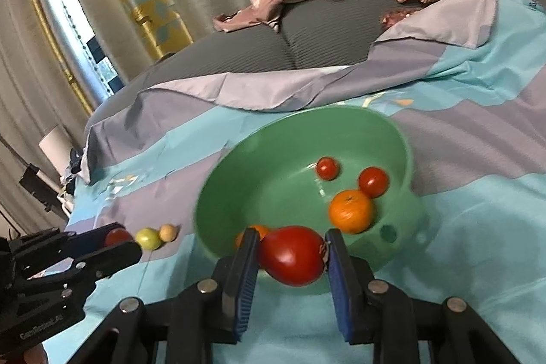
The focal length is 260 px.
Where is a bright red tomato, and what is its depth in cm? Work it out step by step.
Position in the image: (292, 252)
Edges: (289, 285), (294, 225)
Span in pixels = √((294 - 289)² + (285 - 225)²) = 60 px
Physical span ≈ 2.6 cm
Depth = focal length · physical span / span in pixels = 260 · 2.6 / 60 = 11.3 cm
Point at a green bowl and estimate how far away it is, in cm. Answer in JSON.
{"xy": [266, 182], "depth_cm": 32.7}
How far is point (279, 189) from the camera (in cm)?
32.7
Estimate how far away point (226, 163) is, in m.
0.292
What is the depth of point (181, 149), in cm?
57.5
